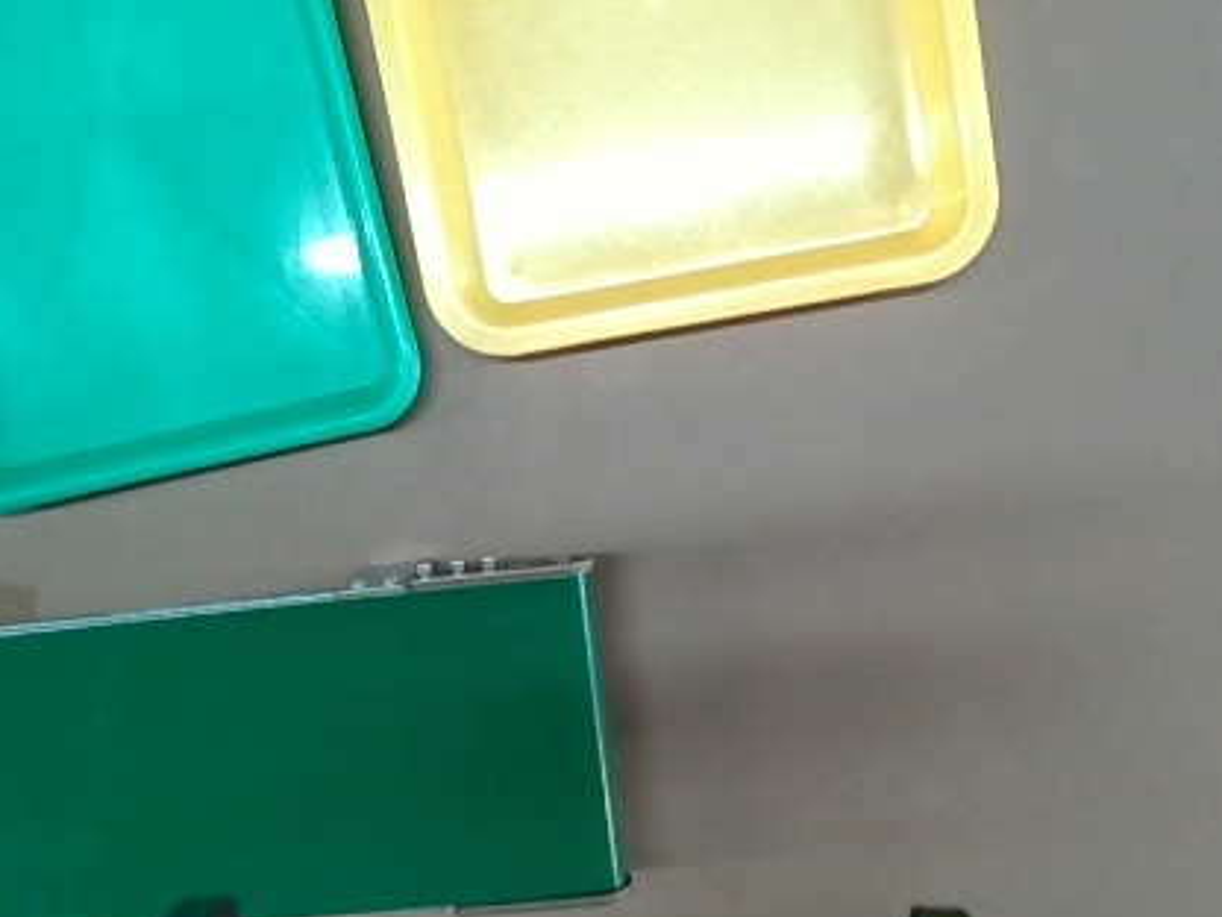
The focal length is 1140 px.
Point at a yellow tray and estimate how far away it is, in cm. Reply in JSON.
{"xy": [682, 66], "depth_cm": 53.0}
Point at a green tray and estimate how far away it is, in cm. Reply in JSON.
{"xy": [54, 16], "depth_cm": 53.5}
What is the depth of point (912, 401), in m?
0.552
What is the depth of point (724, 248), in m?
0.543
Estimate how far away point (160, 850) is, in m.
0.524
